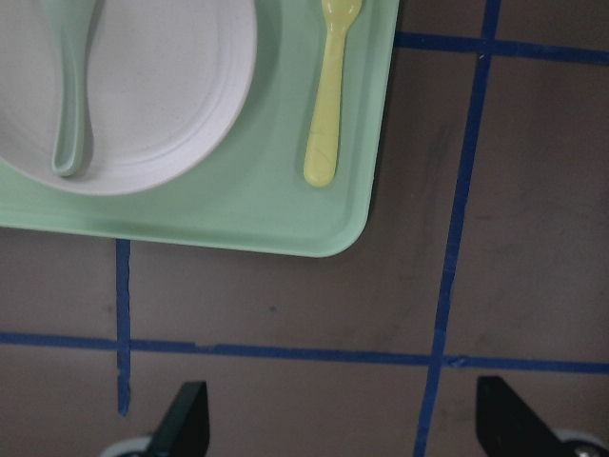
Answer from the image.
**Question:** How far does the camera sit from the spot at (591, 180)? Answer in cm. Answer in a sentence.
**Answer:** In this image, the depth of the spot at (591, 180) is roughly 32.3 centimetres.

**Question:** How far is the spot at (517, 367) beyond the spot at (205, 412) as seen from the camera? Answer in cm. Answer in a sentence.
**Answer:** The spot at (517, 367) sits deeper in the scene than the spot at (205, 412), by 21.2 centimetres.

**Question:** Measure how far the spot at (561, 19) and the spot at (180, 148) are from each other. Answer in cm. Answer in a sentence.
**Answer:** As the crow flies, the spot at (561, 19) to the spot at (180, 148) is 27.1 centimetres.

**Question:** Camera-to-spot at (180, 148) range? Answer in cm. Answer in a sentence.
**Answer:** The depth at the spot at (180, 148) is 29.1 centimetres.

**Question:** Find the distance between the spot at (219, 408) and the spot at (353, 15). Answer in cm. Answer in a sentence.
**Answer:** Taking depth into account, the spot at (219, 408) and the spot at (353, 15) are 30.6 centimetres apart.

**Question:** If I'm looking through this camera, how far away is the spot at (561, 19)? Answer in cm. Answer in a sentence.
**Answer:** From where the picture was taken, the spot at (561, 19) is about 29.8 centimetres away.

**Question:** Find the distance between the spot at (219, 408) and the camera. Answer in cm. Answer in a sentence.
**Answer:** The distance from the camera to the spot at (219, 408) is 35.2 centimetres.

